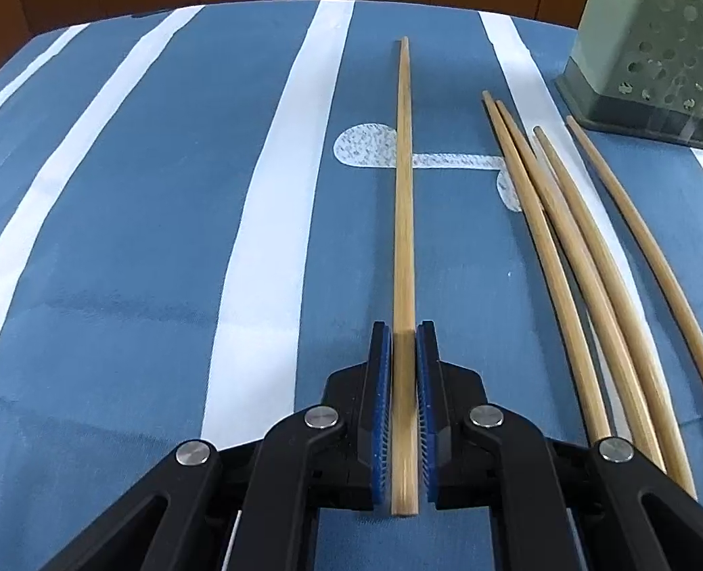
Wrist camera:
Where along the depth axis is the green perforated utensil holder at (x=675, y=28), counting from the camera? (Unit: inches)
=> Estimated at 5.2 inches.
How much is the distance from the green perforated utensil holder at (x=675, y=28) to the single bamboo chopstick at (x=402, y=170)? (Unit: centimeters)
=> About 16.6 centimeters, straight-line.
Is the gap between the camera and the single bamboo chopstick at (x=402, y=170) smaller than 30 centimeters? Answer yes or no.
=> yes
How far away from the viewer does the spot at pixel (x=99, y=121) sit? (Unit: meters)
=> About 0.196 meters from the camera.
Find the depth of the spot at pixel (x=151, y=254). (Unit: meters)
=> It's 0.149 meters away.
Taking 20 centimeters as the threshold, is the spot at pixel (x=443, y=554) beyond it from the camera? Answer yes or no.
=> no
